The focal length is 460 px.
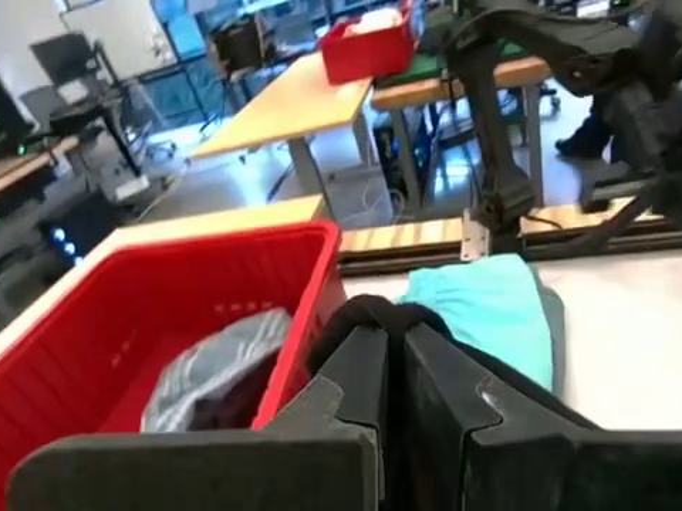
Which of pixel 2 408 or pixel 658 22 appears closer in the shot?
pixel 658 22

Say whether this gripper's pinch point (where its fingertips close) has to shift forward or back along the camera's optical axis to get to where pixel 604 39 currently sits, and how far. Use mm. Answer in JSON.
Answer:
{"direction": "forward", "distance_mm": 367}

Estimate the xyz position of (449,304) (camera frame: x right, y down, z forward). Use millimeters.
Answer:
(150, 68, 629)

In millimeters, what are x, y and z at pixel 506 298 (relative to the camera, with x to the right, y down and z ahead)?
(219, 57, 602)

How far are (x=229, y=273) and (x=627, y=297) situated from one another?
24.71 inches

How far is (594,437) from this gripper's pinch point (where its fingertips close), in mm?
75

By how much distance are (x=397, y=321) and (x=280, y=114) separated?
223.9 cm

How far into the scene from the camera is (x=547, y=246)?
31.89 inches

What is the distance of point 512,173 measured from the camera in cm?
74.6

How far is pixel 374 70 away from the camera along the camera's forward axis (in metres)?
2.355

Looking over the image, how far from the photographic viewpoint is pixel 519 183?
751 millimetres

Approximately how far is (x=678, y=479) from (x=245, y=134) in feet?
7.133

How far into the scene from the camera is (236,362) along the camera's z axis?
66.3 cm

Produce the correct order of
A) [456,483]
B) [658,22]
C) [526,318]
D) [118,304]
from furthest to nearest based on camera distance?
[118,304] → [526,318] → [658,22] → [456,483]

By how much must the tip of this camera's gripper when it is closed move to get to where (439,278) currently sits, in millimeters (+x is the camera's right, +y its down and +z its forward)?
(135, 15, 575)

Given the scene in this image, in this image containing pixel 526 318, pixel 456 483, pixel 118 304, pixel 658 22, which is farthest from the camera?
pixel 118 304

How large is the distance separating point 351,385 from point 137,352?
85.2 cm

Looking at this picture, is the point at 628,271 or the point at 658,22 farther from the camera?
the point at 628,271

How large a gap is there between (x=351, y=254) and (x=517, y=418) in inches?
37.73

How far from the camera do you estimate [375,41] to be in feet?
7.479

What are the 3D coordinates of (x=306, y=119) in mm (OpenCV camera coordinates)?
(-151, -592, 2021)

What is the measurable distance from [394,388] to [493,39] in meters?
0.664

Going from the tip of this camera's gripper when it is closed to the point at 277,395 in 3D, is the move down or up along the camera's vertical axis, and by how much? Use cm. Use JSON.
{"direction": "down", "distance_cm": 11.1}

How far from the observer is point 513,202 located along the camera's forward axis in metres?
0.752

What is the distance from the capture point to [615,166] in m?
0.416

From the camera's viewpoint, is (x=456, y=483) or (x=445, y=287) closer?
(x=456, y=483)

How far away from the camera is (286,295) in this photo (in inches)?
30.37
